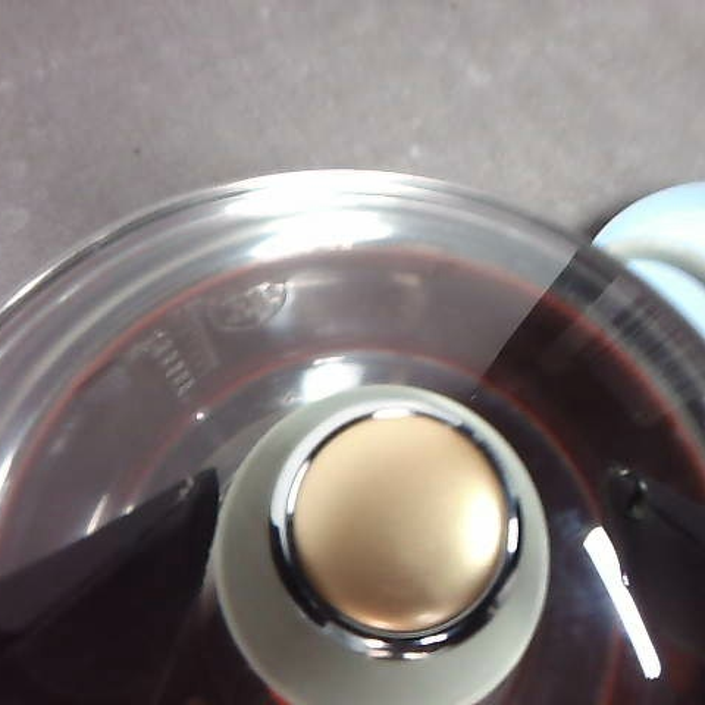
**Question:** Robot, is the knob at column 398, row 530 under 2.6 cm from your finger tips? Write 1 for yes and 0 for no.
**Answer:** 1

